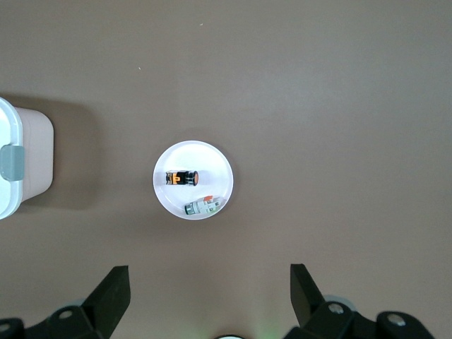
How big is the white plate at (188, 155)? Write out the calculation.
Actual size ≈ 18.0 cm
Edge pixels: (193, 140), (193, 219)
Apparent size = 219 − 140 = 79 px
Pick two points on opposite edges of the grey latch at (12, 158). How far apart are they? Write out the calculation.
Actual size ≈ 6.3 cm
Edge pixels: (12, 145), (12, 181)
Apparent size = 181 − 145 = 36 px
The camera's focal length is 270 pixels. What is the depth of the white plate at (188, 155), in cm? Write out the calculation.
Distance from the camera = focal length × actual size / apparent size = 270 × 18.0 / 79 = 61.5 cm
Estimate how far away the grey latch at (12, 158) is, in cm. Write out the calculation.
Distance from the camera = focal length × actual size / apparent size = 270 × 6.3 / 36 = 47.2 cm
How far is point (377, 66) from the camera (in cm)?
58.9
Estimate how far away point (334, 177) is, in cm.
62.7
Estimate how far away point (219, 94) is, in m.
0.612
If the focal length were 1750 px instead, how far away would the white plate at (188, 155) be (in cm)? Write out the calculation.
Distance from the camera = focal length × actual size / apparent size = 1750 × 18.0 / 79 = 398.7 cm
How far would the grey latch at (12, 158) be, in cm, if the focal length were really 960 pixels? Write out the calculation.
Distance from the camera = focal length × actual size / apparent size = 960 × 6.3 / 36 = 168.0 cm
